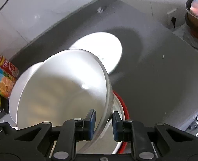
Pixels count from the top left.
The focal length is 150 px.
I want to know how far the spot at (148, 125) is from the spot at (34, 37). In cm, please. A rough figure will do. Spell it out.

Fifty-one centimetres.

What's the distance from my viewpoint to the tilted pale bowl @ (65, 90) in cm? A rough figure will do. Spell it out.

Twenty-one centimetres.

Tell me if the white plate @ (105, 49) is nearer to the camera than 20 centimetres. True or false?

False.

